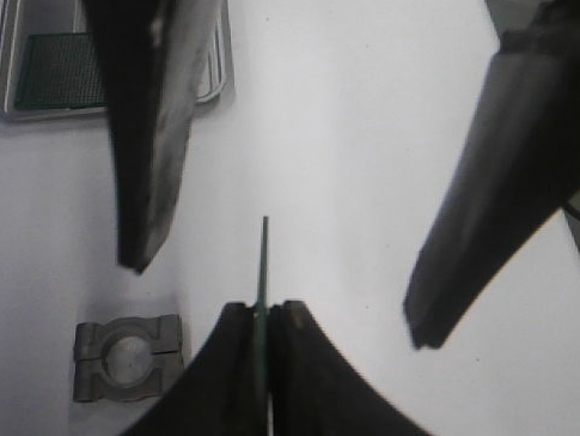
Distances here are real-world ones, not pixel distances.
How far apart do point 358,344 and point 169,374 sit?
9.7cm

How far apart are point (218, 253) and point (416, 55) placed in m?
0.18

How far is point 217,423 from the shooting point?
7.2 cm

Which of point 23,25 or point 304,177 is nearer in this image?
point 304,177

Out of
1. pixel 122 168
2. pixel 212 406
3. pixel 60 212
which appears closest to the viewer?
pixel 212 406

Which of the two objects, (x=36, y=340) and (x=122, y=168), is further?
(x=36, y=340)

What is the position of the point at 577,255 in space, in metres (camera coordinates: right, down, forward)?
(0.155, 0.020, 0.328)

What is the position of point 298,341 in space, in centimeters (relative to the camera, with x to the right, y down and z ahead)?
(0.1, 2.1, 10.0)

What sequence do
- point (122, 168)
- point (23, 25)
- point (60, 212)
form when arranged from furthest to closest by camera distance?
1. point (23, 25)
2. point (60, 212)
3. point (122, 168)

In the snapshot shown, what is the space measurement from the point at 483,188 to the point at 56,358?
0.25 m

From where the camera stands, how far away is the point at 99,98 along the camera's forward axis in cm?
36.3

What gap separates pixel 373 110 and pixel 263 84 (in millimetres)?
72

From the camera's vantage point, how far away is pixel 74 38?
1.258ft

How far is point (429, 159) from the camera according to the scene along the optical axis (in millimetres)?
352

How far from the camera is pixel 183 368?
291mm

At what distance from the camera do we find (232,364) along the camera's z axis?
9.2 cm

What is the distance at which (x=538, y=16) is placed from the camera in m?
0.12

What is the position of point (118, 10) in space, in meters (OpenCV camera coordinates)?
(-0.029, -0.035, 0.099)

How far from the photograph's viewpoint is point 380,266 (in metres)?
0.32

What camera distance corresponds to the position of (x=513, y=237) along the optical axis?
122 mm

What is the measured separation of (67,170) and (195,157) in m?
0.08

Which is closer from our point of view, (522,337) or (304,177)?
(522,337)

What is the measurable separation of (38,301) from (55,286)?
1.1 centimetres
